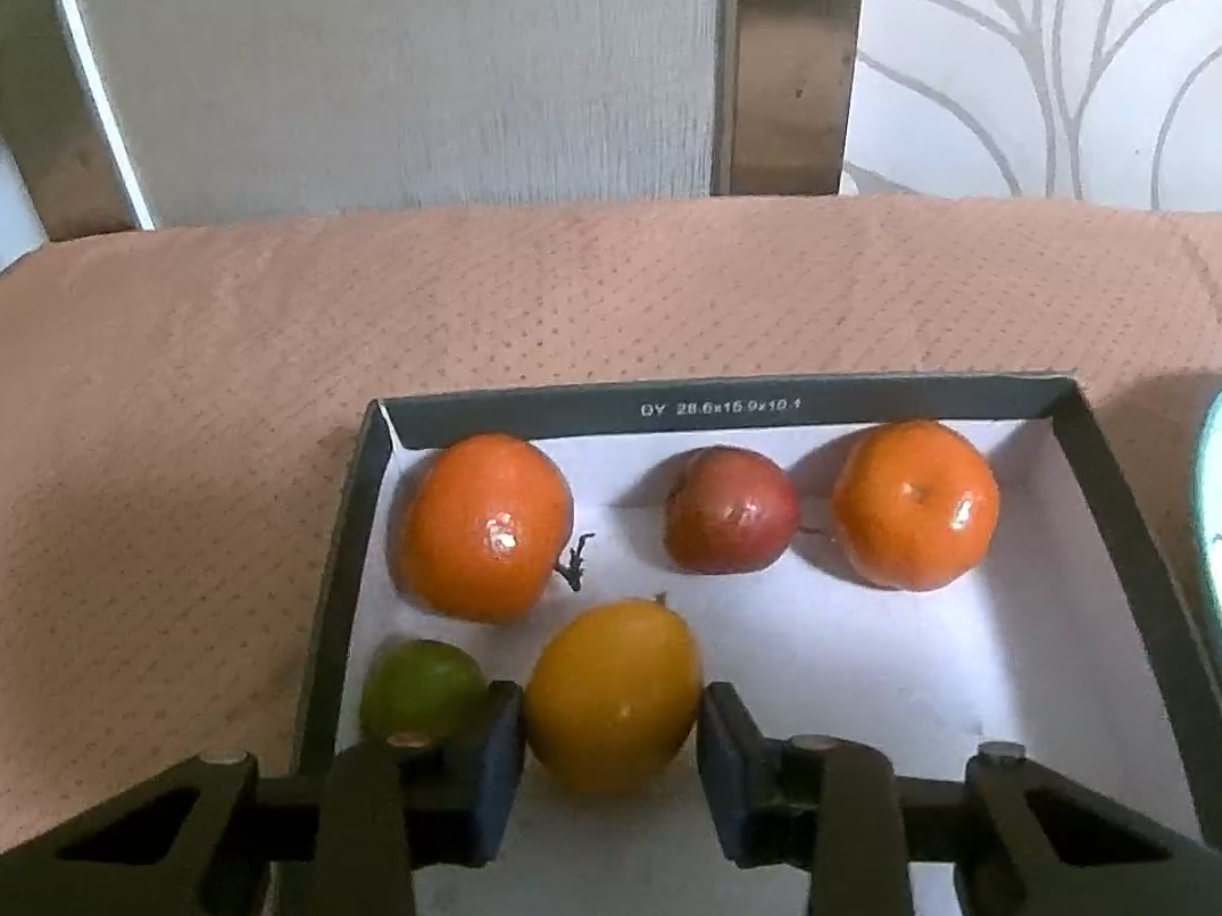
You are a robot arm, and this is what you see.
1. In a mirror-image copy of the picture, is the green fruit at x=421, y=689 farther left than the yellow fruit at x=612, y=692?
No.
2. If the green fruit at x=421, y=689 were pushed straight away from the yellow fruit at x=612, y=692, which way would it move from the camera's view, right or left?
Left.
